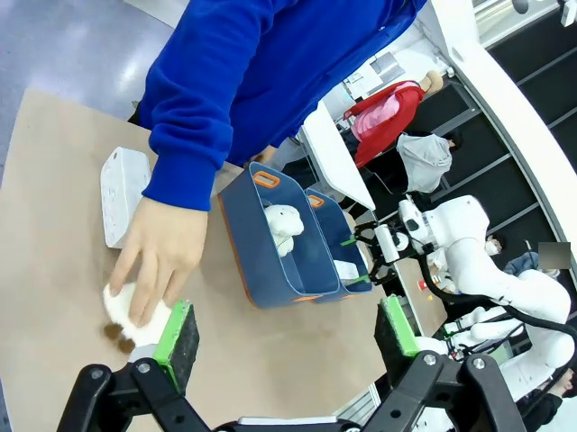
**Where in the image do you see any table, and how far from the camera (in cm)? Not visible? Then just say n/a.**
(45,225), 32.7 cm

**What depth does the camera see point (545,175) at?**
~329.8 cm

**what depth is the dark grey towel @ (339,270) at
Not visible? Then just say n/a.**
n/a

